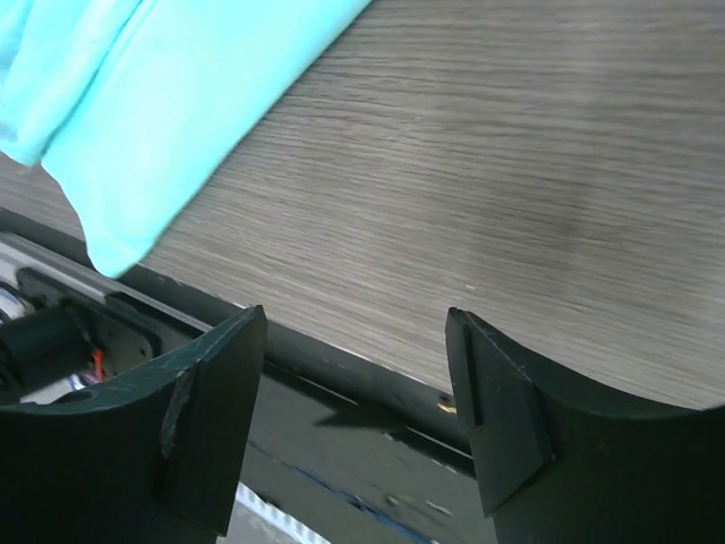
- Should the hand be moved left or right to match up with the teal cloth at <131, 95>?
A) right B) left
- B) left
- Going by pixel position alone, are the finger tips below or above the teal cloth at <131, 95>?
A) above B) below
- B) below
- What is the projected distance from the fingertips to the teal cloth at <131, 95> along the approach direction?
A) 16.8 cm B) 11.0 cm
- A) 16.8 cm
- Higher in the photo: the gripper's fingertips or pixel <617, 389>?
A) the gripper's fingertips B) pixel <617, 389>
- A) the gripper's fingertips
